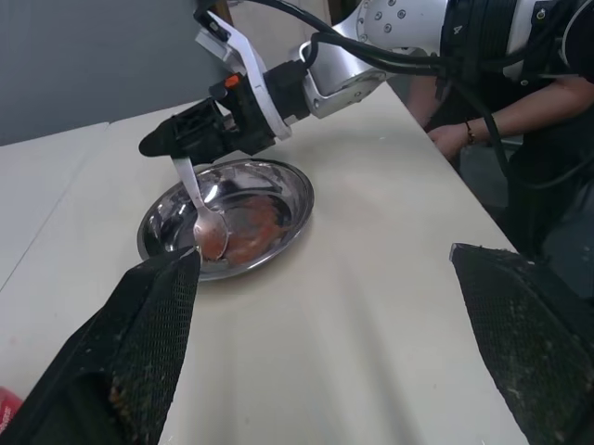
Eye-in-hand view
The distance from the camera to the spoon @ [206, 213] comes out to 30.0 centimeters.
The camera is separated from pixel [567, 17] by 21.6 centimeters.
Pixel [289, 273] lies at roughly 25.7 centimeters from the camera.
